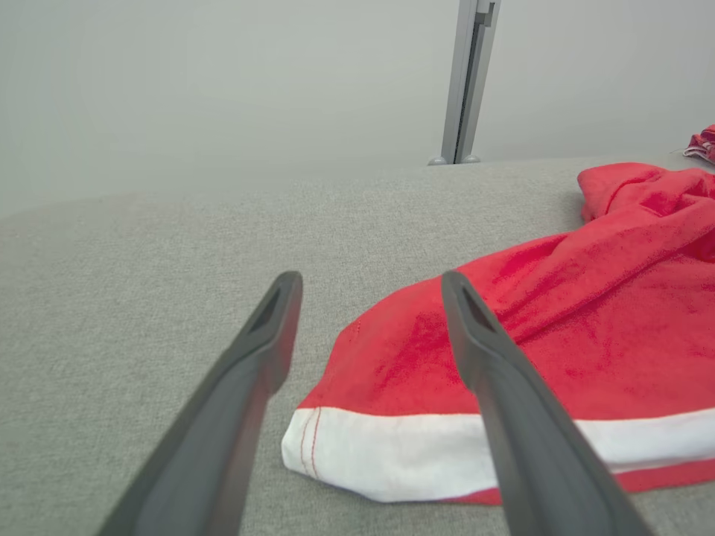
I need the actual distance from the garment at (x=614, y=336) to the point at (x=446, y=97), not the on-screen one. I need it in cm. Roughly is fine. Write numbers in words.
fifty-seven centimetres
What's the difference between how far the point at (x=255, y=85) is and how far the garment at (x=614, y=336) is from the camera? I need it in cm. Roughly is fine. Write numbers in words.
forty-one centimetres
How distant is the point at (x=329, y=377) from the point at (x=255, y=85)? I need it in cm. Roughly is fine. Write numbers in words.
fifty-seven centimetres
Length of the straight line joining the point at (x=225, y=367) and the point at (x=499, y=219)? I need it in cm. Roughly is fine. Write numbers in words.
twenty-nine centimetres
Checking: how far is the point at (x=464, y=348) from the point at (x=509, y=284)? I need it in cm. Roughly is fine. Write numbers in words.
thirteen centimetres
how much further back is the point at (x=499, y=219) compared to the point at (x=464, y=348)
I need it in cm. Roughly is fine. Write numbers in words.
twenty-three centimetres
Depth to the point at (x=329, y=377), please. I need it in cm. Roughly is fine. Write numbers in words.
nineteen centimetres
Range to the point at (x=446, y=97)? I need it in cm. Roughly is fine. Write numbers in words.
sixty-four centimetres
